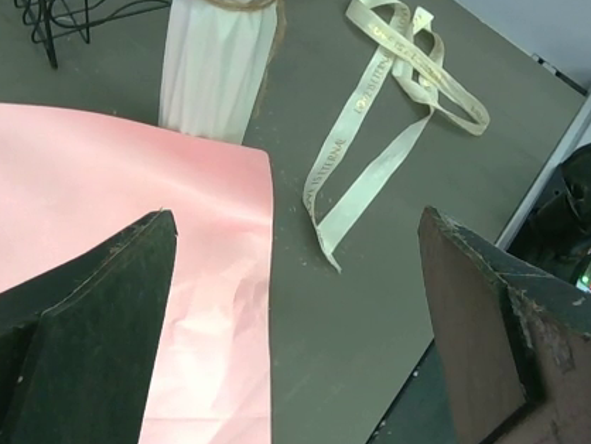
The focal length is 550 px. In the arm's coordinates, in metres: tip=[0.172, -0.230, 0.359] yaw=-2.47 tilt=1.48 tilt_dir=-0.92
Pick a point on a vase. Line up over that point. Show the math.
Vase: pixel (225, 27)
Going straight down, the gripper lands at: (193, 422)
Offset right in the image ≈ -0.019 m (measured in the arm's xy plane; from this camera angle, the point appears right of the landing spot)
Offset up in the image ≈ 0.213 m
Image right, in the arm's axes = (cos(yaw), sin(yaw)) = (cos(-2.47), sin(-2.47)) = (-0.783, -0.622)
Image up, in the arm's axes = (-sin(yaw), cos(yaw)) = (0.622, -0.783)
Move = offset right * image right + offset up * image up = -0.019 * (-0.783, -0.622) + 0.213 * (0.622, -0.783) = (0.147, -0.155) m
New position = tip + move = (0.172, -0.230) + (0.147, -0.155) = (0.319, -0.385) m
Distance to move = sqrt(0.147^2 + (-0.155)^2) = 0.214 m
Lined up to begin with (within 0.02 m)? 0.214 >= 0.02, so no
